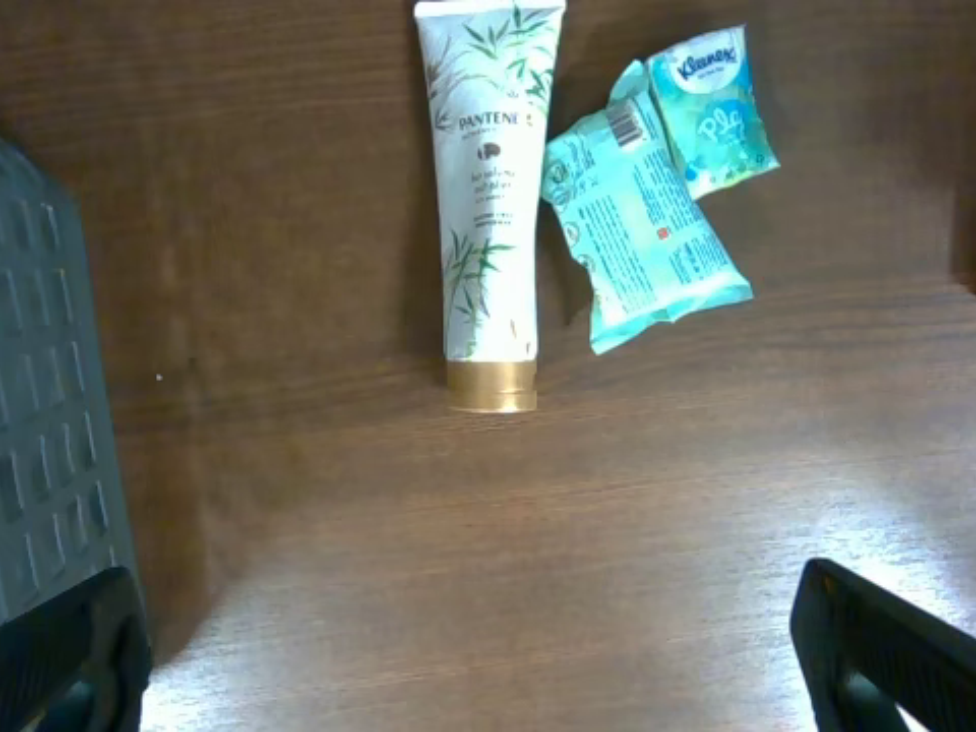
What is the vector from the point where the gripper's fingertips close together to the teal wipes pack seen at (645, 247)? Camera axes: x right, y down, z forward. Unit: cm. (8.6, -9.3, 23.2)
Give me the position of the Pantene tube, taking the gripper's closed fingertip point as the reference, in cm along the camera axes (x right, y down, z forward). (0.8, -19.8, 23.3)
